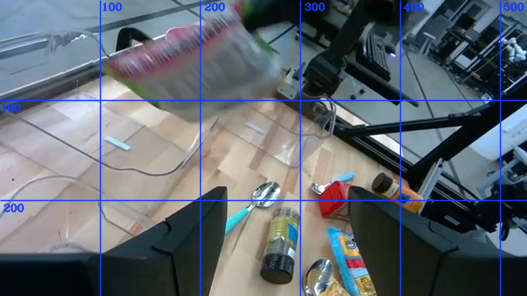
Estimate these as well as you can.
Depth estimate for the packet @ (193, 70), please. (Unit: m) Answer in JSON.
{"value_m": 0.224}
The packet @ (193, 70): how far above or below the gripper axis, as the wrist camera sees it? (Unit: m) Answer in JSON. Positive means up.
{"up_m": 0.042}
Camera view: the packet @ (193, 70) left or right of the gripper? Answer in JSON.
{"value": "left"}
